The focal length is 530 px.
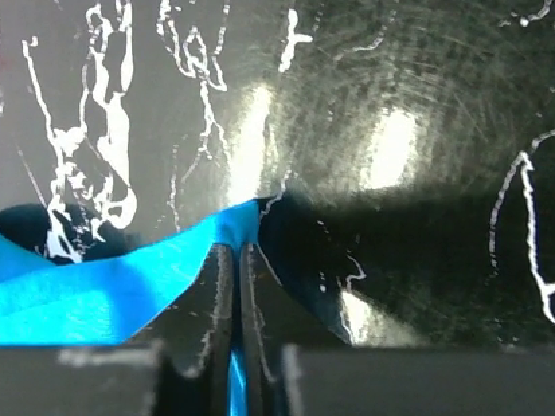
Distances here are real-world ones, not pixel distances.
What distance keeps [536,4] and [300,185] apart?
70 millimetres

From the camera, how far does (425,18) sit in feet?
0.38

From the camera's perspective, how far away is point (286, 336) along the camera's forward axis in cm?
8.3

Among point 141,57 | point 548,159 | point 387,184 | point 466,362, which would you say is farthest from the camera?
point 141,57

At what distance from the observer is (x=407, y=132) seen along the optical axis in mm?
125

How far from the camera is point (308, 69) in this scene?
13.6 cm

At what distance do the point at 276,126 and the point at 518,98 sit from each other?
62 mm

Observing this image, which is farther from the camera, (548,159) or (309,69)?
(309,69)

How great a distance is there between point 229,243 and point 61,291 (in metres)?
0.08

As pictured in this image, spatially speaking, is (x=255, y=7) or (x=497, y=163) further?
(x=255, y=7)

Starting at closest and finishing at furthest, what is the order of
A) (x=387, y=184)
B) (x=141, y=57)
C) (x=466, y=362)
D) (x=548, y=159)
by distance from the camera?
(x=466, y=362), (x=548, y=159), (x=387, y=184), (x=141, y=57)

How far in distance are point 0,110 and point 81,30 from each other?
0.08 m

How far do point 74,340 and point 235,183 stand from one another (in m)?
0.09

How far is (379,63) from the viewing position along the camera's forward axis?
0.408 ft

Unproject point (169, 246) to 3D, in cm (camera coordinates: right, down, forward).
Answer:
(-3.6, 1.3, 17.4)

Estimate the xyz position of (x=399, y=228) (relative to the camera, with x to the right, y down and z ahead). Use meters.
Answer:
(0.030, 0.005, 0.132)

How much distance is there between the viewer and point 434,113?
0.12 metres

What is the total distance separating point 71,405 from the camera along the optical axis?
0.104 ft

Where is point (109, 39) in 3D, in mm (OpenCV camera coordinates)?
(-59, -59, 178)

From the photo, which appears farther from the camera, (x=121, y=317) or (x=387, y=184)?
(x=121, y=317)

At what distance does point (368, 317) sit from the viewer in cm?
14.4

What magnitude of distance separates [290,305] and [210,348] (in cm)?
2.5

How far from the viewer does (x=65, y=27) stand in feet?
0.63
